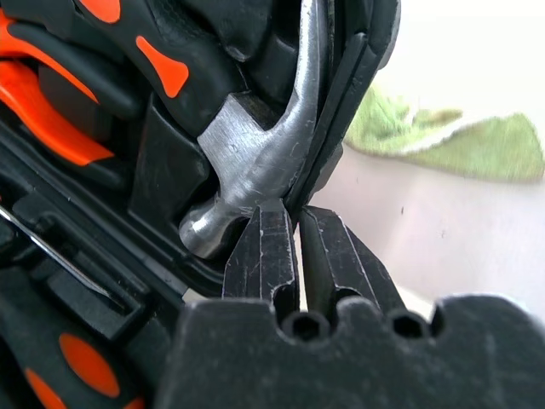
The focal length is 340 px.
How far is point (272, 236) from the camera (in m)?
0.080
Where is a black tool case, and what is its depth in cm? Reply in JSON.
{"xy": [116, 227], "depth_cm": 16.9}
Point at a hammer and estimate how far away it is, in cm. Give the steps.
Pixel: (256, 158)
Edge pixels: (225, 102), (304, 158)
Size in pixels = sqrt((304 - 225)**2 + (158 - 102)**2) = 97 px
Actual size ~ 3.1 cm
Depth = focal length * actual size / size in pixels = 340 * 3.1 / 97 = 10.9 cm
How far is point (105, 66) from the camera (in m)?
0.140
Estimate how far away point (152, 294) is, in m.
0.165
